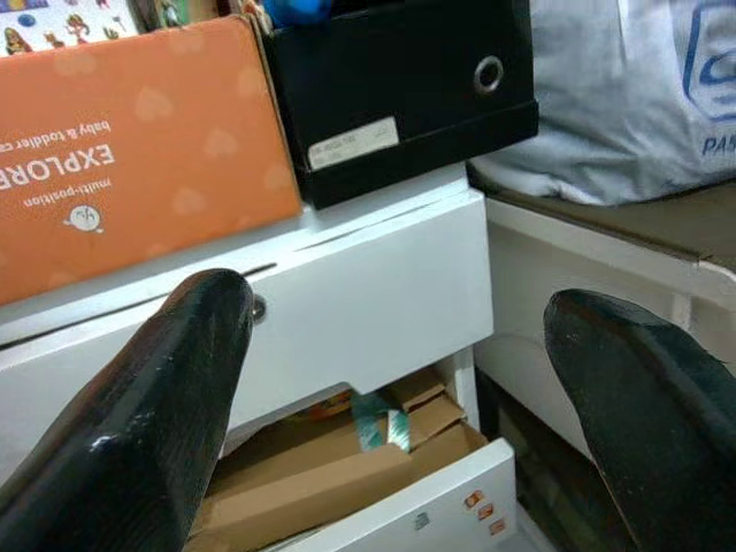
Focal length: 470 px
<question>Less than 0.1 m from the camera: is that where the surface at (202,396) is? Write 1 for yes and 0 for no.</question>
<answer>1</answer>
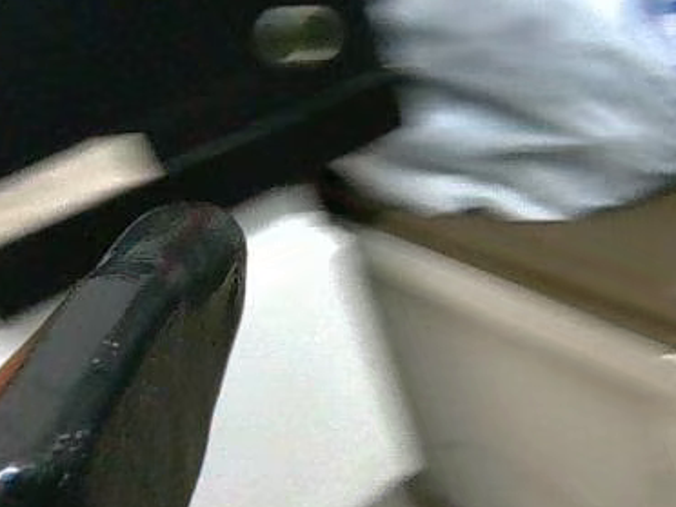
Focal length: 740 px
<question>Less than 0.7 m from the camera: is that where the surface at (620,140) is? Write 1 for yes and 0 for no.</question>
<answer>1</answer>
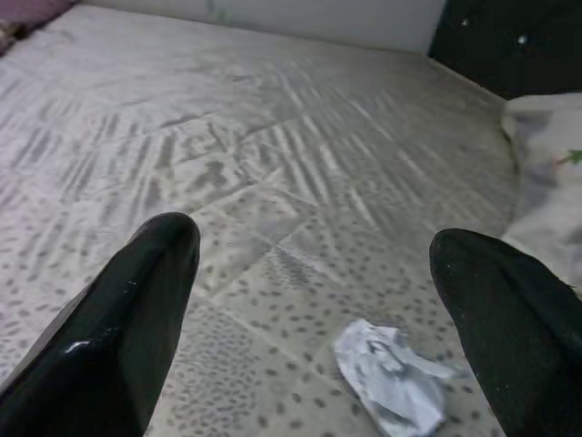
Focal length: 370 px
<question>Less than 0.63 m from the camera: is that where the surface at (207,286) is? Write 1 for yes and 0 for no.</question>
<answer>1</answer>
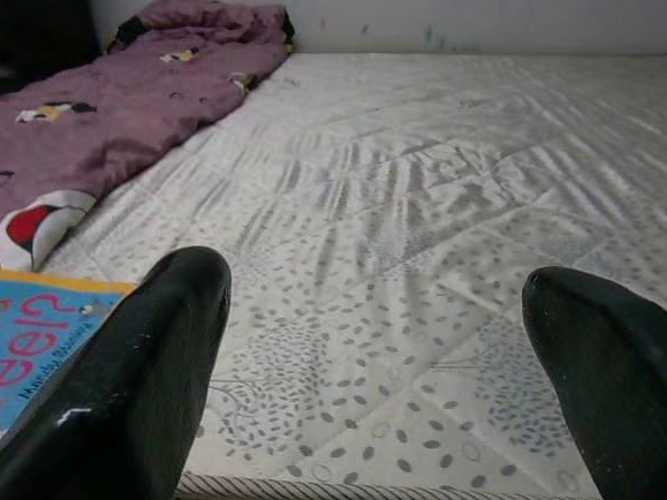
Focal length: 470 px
<question>Less than 1 m from the camera: is that where the surface at (224,126) is? Write 1 for yes and 0 for no.</question>
<answer>1</answer>
